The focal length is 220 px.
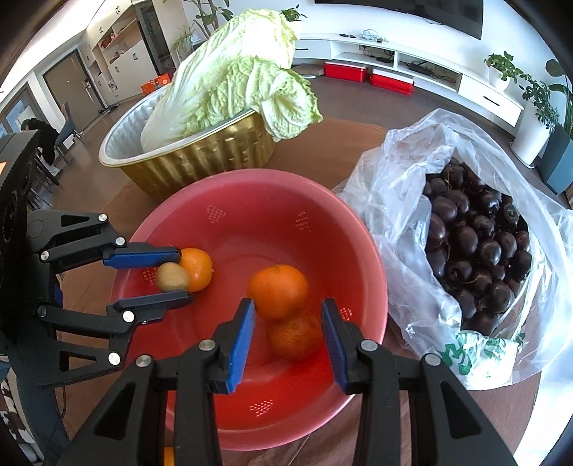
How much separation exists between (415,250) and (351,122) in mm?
263

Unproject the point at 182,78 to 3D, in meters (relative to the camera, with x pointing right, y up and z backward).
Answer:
(-0.090, 0.145, -0.129)

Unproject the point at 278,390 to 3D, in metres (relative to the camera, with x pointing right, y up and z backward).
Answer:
(-0.006, -0.092, -0.121)

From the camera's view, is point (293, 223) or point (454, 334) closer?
point (454, 334)

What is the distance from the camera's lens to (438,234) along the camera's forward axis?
5.57 inches

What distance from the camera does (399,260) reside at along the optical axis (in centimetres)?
11.3

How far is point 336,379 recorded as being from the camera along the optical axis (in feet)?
0.243

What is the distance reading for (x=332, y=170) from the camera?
239 millimetres

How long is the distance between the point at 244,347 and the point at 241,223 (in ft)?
0.402

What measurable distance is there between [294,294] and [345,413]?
10.3cm

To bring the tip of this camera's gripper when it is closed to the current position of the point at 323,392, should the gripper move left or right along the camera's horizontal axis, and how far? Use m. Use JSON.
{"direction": "right", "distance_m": 0.017}

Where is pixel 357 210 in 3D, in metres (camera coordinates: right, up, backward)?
(0.047, 0.026, -0.140)

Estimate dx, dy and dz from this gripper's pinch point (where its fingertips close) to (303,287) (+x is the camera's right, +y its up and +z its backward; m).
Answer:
(0.009, 0.013, -0.003)

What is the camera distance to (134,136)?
236 millimetres

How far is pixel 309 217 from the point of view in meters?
0.160

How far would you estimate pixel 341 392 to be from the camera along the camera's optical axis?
0.295 feet

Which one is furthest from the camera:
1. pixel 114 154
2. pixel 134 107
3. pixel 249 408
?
pixel 134 107

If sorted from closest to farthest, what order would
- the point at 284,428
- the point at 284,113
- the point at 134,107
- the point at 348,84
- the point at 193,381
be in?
the point at 193,381
the point at 284,428
the point at 284,113
the point at 134,107
the point at 348,84

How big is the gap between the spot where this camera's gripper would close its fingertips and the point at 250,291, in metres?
0.026

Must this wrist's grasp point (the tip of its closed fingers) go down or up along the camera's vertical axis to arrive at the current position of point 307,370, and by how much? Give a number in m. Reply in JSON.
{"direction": "down", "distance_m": 0.041}

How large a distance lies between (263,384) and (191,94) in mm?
233

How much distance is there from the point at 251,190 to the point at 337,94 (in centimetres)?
157.4

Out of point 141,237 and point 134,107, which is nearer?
point 141,237

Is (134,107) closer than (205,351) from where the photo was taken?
No

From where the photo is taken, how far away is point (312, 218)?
15.9 centimetres

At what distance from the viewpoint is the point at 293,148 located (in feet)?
0.871

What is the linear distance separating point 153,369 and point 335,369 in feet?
0.233
